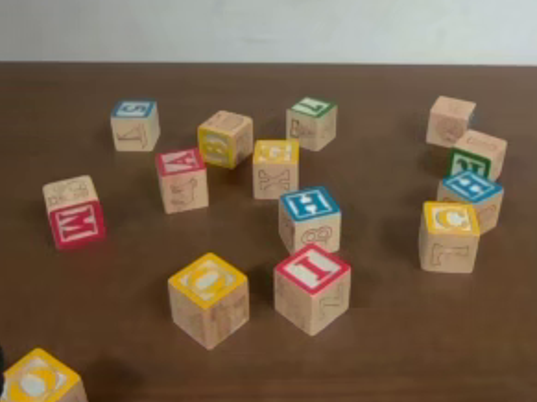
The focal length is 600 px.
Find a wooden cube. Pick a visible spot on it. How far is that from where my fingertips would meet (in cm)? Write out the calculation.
Where the fingertips would meet: pixel (289, 359), depth ≈ 9.5 cm
Wooden cube: pixel (207, 286), depth ≈ 30.6 cm
Forward = object depth − fingertip depth = 30.6 − 9.5 = 21.1 cm
Right of the fingertips ≈ -4.4 cm
Down from the fingertips ≈ 3.7 cm
Straight-line distance = √(forward² + right² + down²) = √(21.1² + (-4.4)² + 3.7²) = 21.9 cm
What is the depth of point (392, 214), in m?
0.41
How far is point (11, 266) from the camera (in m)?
0.37
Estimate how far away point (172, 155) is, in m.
0.42
